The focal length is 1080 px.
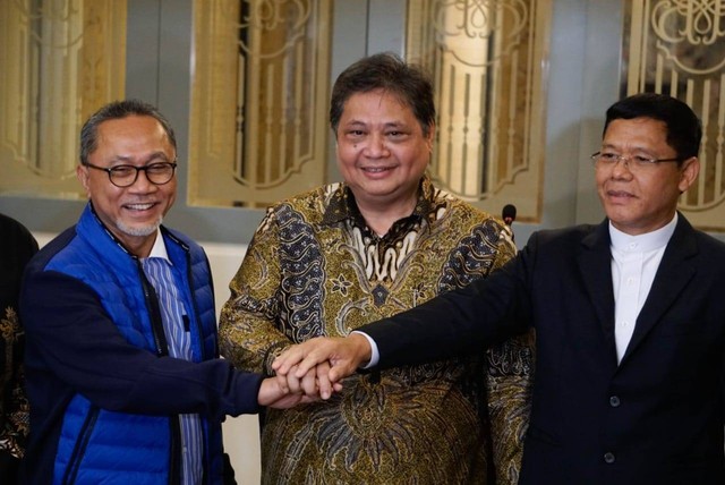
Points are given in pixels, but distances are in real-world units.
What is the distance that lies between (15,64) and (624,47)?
8.04 ft

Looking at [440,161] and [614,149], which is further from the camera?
[440,161]

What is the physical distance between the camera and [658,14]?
155 inches

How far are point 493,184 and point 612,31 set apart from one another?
71cm

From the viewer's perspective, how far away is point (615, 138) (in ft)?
7.46

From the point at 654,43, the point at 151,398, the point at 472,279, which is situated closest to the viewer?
the point at 151,398

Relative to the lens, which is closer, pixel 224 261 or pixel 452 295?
pixel 452 295

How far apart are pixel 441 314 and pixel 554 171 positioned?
1.83 metres

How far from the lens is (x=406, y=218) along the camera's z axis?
2.50m

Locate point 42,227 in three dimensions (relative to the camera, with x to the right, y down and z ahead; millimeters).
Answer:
(-1313, -63, 4441)

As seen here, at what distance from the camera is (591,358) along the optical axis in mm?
2242

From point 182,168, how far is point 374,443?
222 cm

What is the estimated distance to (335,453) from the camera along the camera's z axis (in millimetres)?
2367

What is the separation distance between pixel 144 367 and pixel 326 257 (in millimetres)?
541

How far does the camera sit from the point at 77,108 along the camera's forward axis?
4.43 metres

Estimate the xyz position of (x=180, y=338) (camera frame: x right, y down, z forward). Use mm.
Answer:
(-390, 205, 2320)

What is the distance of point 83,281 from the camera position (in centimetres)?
217

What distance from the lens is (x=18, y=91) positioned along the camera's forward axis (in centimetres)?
449

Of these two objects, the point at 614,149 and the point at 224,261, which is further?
the point at 224,261

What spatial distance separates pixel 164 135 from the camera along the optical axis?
233 centimetres

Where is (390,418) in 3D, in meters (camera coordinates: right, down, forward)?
(0.06, 0.39, 2.38)

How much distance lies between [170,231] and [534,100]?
1.96 m

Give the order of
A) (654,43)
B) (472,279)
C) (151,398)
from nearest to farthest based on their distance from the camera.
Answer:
(151,398) < (472,279) < (654,43)
